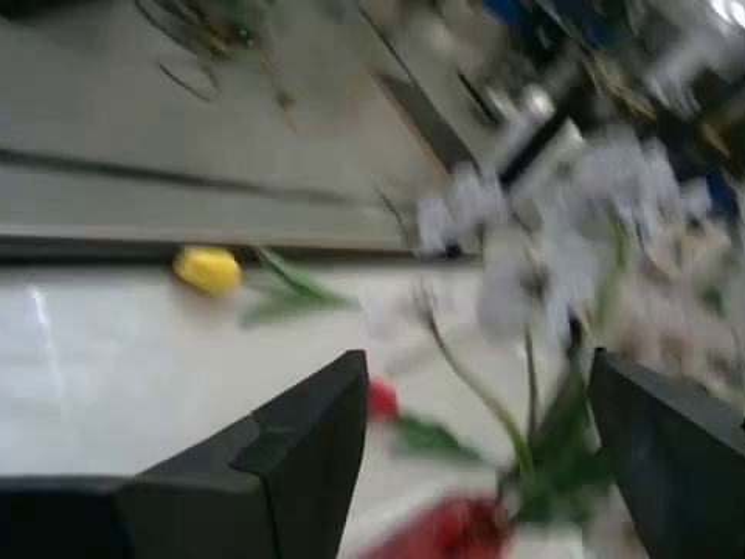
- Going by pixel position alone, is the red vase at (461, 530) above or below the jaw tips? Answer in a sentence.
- In the 2D image, the red vase at (461, 530) is below the jaw tips.
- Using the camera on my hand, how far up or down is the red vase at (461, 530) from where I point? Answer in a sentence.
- On the wrist cam picture, the red vase at (461, 530) is away from where the fingers aim, vertically, by 177 millimeters down.
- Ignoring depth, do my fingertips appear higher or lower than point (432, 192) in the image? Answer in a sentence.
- The fingertips are lower in the image.
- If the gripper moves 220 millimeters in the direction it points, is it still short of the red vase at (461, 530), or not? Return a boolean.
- False
